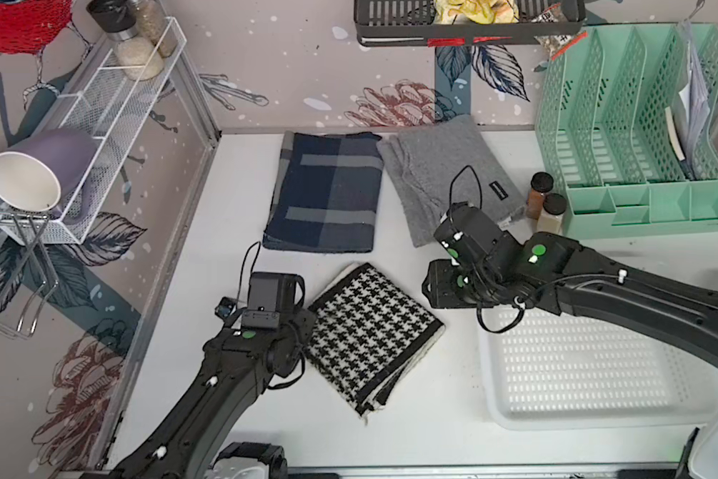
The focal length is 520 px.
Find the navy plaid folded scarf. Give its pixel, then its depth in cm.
(326, 191), 109.9 cm
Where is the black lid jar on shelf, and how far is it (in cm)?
(112, 12), 79.4 cm
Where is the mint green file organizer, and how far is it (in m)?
(629, 133), 1.183 m
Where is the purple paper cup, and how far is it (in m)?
(41, 175), 0.619 m
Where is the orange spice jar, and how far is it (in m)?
(541, 183), 1.027 m
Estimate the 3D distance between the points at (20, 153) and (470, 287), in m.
0.563
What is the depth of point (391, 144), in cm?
115.3
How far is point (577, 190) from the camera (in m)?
1.012
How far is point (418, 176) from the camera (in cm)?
107.7
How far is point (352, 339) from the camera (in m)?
0.862
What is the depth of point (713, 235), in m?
1.041
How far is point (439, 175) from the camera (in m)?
1.097
